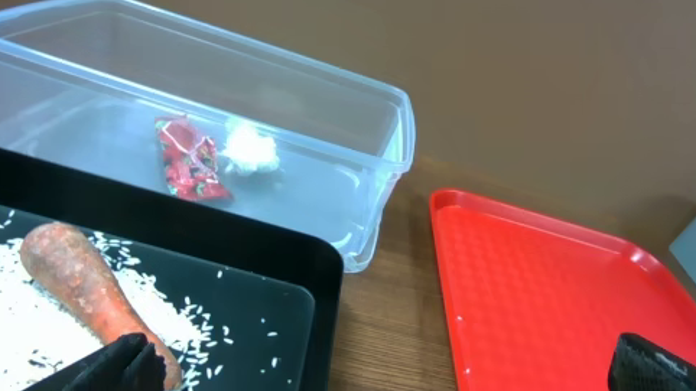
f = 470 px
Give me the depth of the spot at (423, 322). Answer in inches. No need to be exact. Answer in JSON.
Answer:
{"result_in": 14}
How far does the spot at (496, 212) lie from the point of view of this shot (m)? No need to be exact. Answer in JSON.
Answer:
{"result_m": 0.53}
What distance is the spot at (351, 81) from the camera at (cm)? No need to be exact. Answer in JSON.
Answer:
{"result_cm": 48}
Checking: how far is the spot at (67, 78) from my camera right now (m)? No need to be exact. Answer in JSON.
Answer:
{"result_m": 0.32}
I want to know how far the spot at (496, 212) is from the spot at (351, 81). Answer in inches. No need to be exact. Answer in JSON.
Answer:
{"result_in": 9}
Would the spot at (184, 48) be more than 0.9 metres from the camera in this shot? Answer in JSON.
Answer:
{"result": false}
